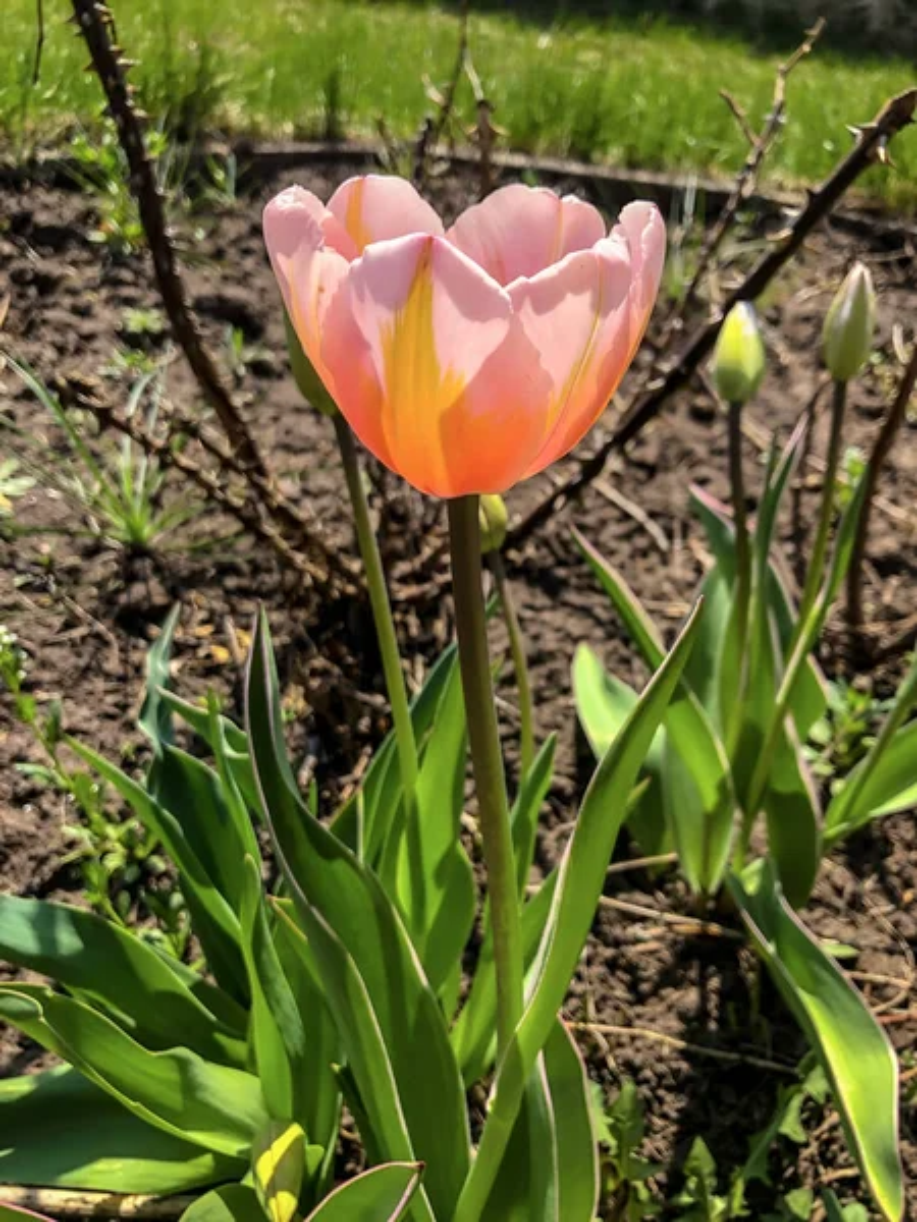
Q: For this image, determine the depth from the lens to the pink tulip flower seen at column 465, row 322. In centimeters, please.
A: I'd estimate 32.9 centimetres.
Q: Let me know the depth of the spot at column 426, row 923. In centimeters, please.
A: Estimated at 46.6 centimetres.
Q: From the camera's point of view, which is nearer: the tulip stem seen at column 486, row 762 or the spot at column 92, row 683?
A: It looks like the tulip stem seen at column 486, row 762 is nearer.
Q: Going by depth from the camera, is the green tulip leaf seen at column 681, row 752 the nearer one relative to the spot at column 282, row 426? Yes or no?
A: Yes
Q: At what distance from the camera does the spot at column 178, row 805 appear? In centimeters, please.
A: I'd estimate 47.8 centimetres.
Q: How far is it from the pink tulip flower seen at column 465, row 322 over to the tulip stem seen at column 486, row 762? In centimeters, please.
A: My estimate is 9.2 centimetres.
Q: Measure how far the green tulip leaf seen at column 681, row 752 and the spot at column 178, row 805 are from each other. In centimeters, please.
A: Estimated: 14.0 centimetres.
